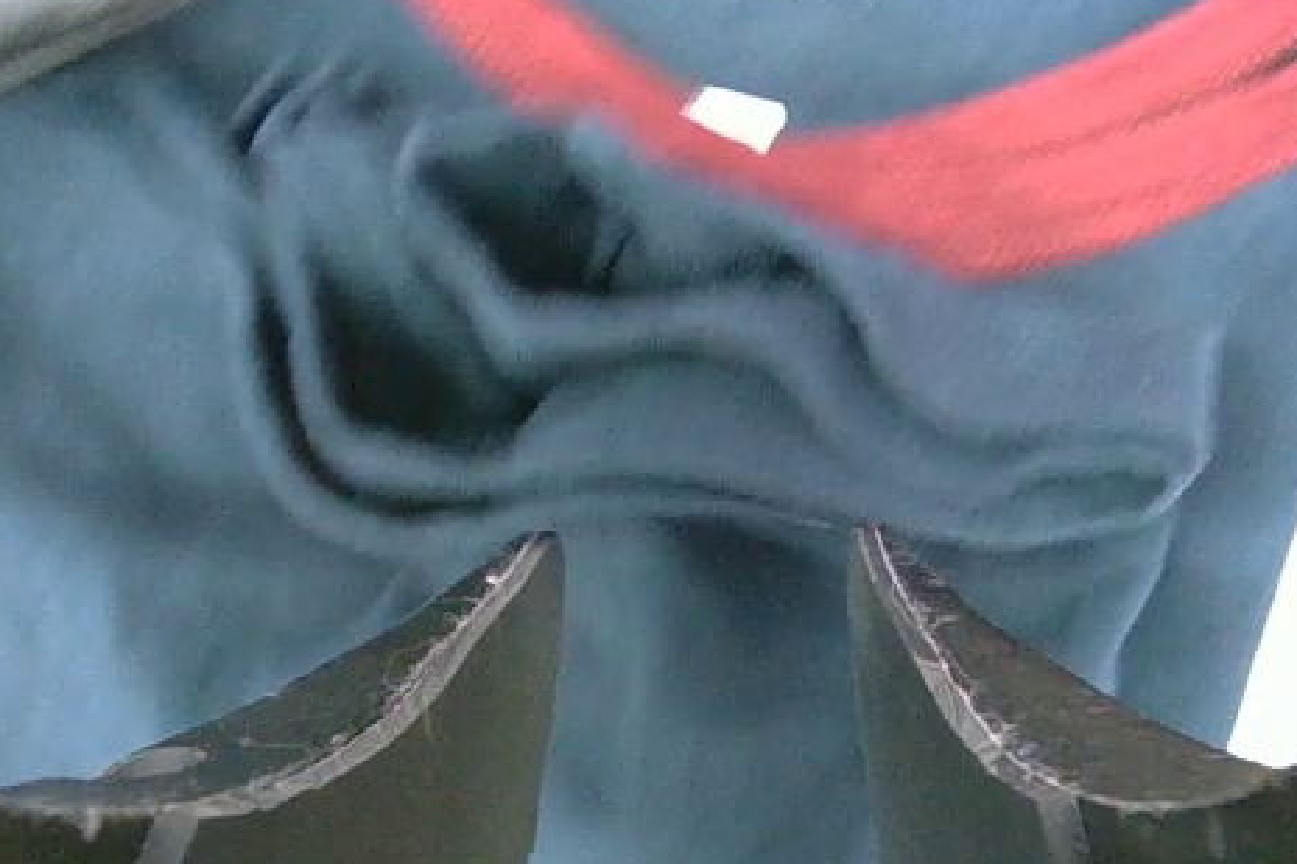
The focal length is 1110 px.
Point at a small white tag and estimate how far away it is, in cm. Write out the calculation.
Pixel: (736, 116)
Endpoints: (697, 95), (778, 133)
Apparent size = sqrt((778 - 697)^2 + (133 - 95)^2) = 89 px
Physical size ≈ 1.6 cm
Depth = focal length * physical size / apparent size = 1110 * 1.6 / 89 = 20.0 cm
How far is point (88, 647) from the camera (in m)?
0.190
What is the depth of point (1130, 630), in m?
0.175
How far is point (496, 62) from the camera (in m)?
0.190
